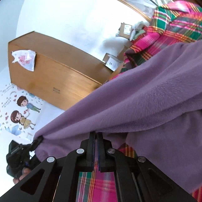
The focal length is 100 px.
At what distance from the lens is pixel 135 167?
0.060m

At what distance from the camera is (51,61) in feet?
2.908

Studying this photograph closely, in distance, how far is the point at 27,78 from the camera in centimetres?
105.3

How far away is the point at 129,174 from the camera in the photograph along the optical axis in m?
0.047

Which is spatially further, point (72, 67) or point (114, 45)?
point (114, 45)

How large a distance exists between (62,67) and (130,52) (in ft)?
2.762

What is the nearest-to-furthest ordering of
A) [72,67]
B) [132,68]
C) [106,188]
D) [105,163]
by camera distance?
[105,163], [106,188], [132,68], [72,67]

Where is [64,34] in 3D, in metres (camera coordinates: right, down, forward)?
(-0.531, -1.022, 1.114)

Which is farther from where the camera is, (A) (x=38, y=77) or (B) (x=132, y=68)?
(A) (x=38, y=77)

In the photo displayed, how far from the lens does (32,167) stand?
0.598 ft

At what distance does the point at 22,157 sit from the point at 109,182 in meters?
0.245

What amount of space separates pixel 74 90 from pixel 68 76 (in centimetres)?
21.6

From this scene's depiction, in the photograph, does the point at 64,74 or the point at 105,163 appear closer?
the point at 105,163

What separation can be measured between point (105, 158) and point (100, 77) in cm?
112.6

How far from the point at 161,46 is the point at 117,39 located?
113.7 centimetres

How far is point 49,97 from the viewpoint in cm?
132.2

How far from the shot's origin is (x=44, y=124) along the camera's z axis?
48.68 inches

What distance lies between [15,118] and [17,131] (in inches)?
8.26

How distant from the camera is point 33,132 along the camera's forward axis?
3.536 feet

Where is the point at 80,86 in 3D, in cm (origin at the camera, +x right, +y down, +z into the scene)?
(-23.4, -16.9, 110.8)

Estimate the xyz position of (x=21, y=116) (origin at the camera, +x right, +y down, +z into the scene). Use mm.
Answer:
(-1195, 213, 1073)

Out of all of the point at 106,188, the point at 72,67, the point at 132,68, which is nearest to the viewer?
the point at 106,188

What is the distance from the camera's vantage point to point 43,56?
2.738 feet
